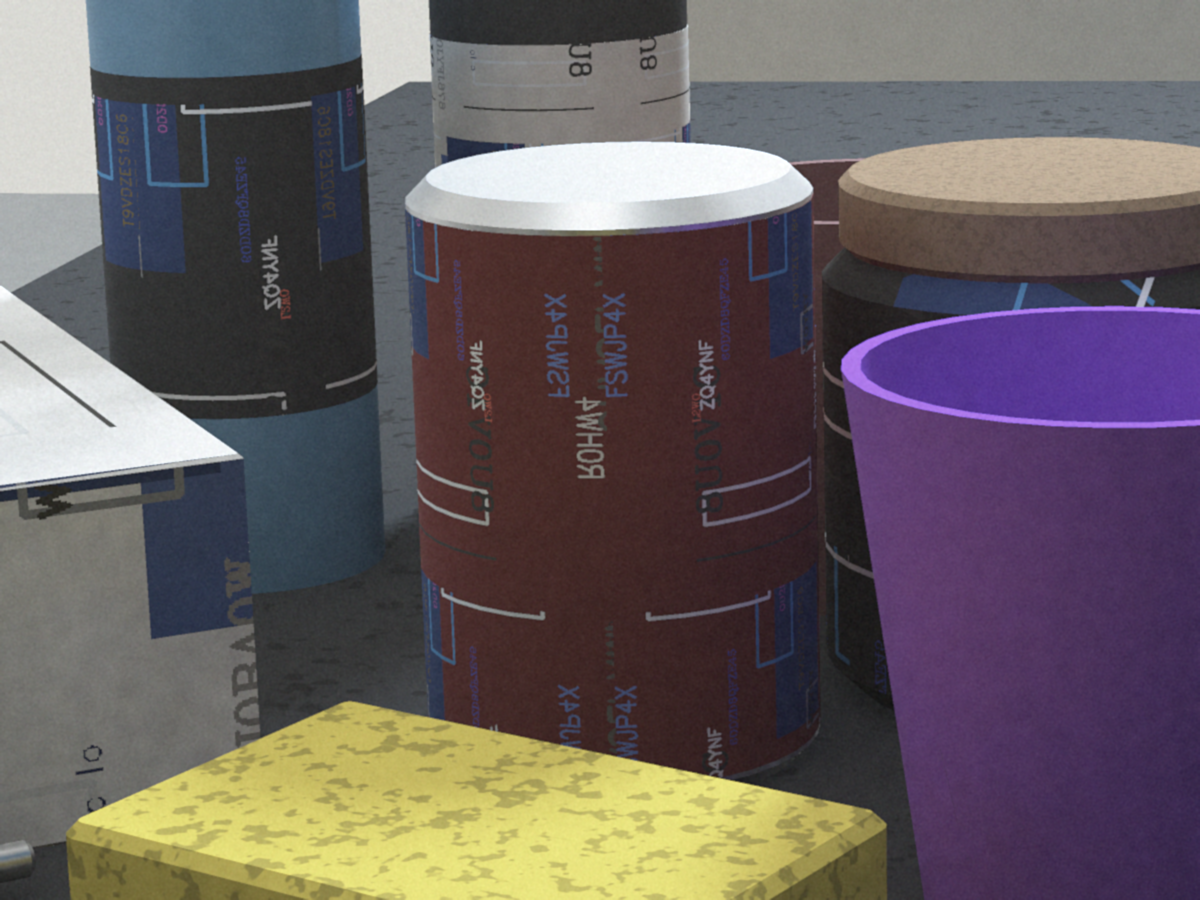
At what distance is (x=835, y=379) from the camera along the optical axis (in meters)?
0.62

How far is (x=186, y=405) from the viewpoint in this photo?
710mm

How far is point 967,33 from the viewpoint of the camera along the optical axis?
5.24 meters

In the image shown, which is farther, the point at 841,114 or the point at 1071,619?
the point at 841,114

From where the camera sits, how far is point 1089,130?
132.1cm

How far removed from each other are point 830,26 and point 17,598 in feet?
16.40

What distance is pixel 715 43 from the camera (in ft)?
18.74

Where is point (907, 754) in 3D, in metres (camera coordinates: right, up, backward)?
(0.049, -0.049, -0.520)

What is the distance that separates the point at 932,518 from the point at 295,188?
0.25 meters

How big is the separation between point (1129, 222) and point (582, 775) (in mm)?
162

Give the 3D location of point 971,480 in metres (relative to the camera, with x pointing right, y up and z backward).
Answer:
(0.055, -0.005, -0.482)

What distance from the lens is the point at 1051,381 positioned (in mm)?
550

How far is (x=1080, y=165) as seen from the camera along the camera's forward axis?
0.62 metres

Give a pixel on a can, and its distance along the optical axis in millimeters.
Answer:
(620, 450), 562 millimeters

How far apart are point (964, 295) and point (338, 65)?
17.6 cm

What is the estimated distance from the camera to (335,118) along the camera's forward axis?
706 millimetres

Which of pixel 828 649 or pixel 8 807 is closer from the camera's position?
pixel 8 807

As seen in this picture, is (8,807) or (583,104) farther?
(583,104)
